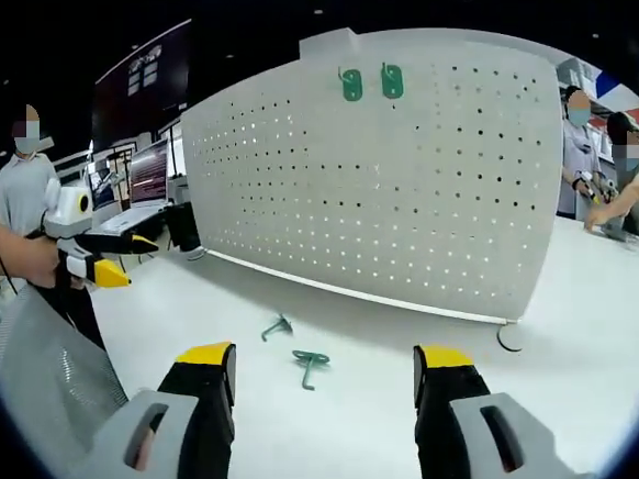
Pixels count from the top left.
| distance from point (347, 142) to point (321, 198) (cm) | 9 |
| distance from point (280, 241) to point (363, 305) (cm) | 18 |
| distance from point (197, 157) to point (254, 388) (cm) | 48 |
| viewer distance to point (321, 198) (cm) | 34 |
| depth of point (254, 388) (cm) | 22 |
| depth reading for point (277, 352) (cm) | 27 |
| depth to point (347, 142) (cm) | 28 |
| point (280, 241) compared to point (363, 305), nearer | point (363, 305) |
